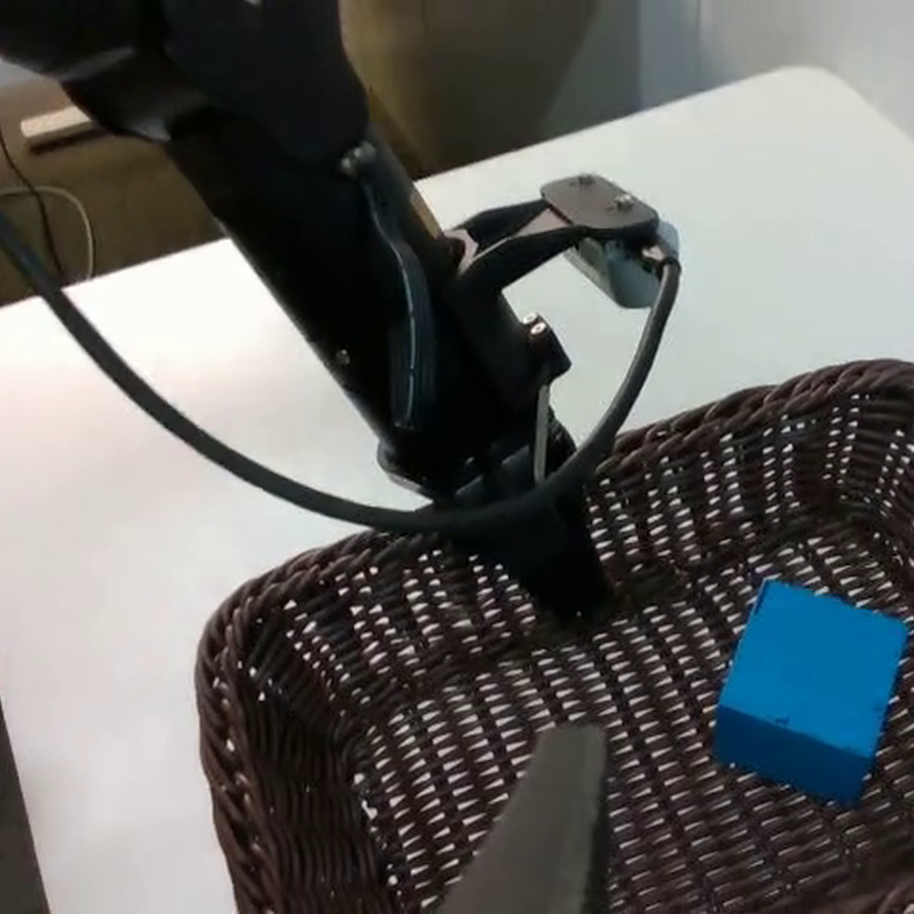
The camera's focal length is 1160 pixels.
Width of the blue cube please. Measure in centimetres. About 6.4 centimeters.
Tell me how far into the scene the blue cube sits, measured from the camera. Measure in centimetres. About 48.1 centimeters.
